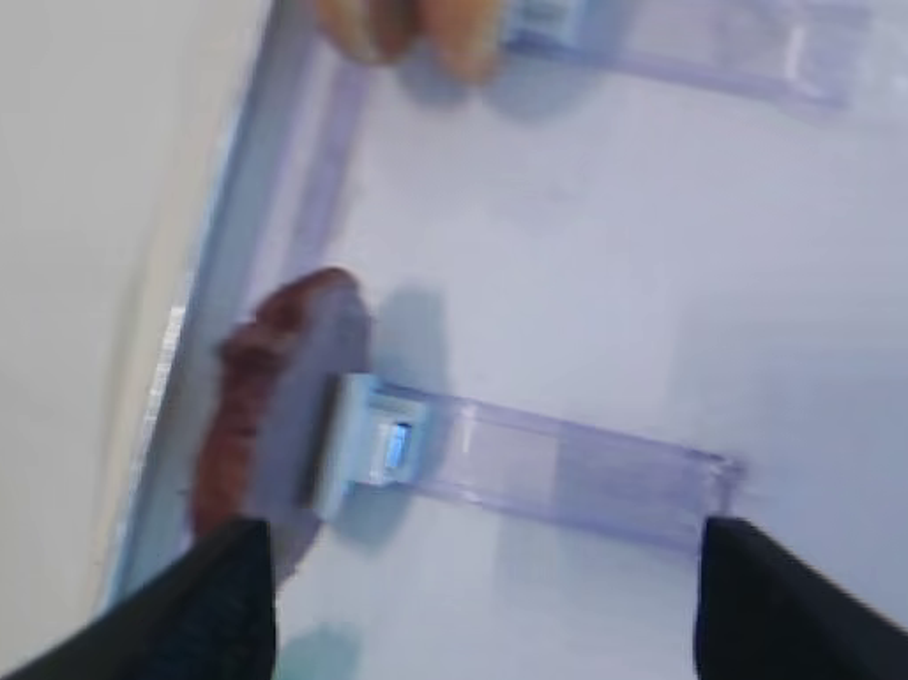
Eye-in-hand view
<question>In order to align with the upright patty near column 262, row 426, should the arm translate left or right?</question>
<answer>left</answer>
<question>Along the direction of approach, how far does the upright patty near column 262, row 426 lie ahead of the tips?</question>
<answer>70 millimeters</answer>
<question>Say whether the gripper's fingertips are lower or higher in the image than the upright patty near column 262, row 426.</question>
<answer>lower</answer>
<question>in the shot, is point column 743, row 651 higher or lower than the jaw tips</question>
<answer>lower</answer>
